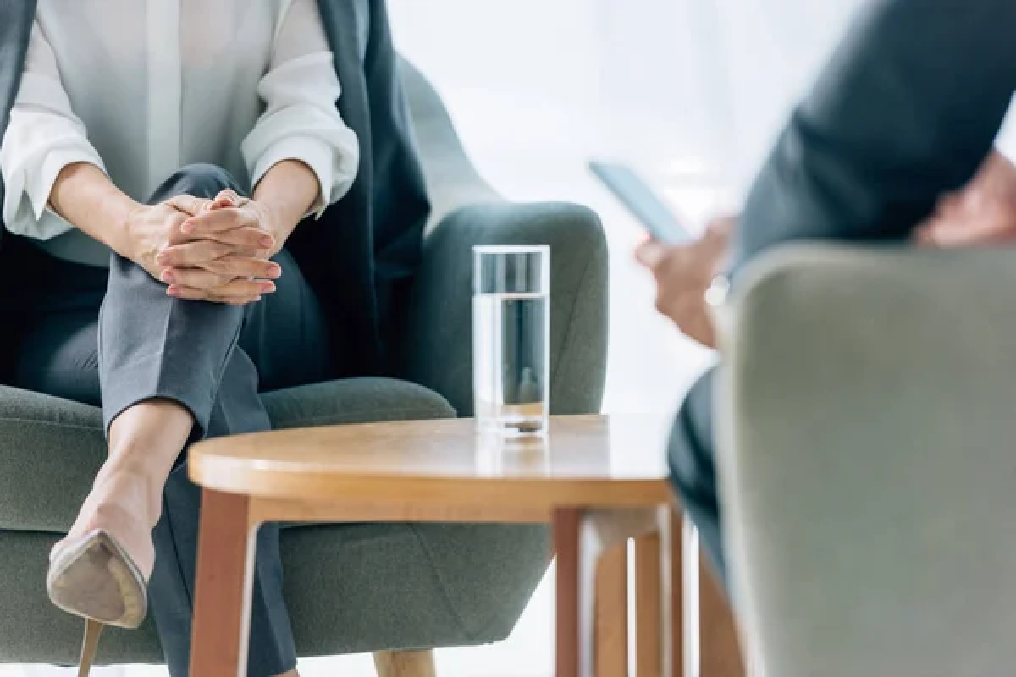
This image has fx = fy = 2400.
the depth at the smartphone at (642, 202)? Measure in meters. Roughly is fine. 1.69 meters.
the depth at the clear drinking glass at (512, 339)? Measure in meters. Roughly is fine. 1.99 meters.
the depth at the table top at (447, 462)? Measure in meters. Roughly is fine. 1.76 meters.
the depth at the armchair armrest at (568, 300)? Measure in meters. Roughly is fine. 2.56 meters.
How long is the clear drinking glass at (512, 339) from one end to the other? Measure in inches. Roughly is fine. 6 inches.
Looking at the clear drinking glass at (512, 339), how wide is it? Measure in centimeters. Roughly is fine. 6 centimeters.
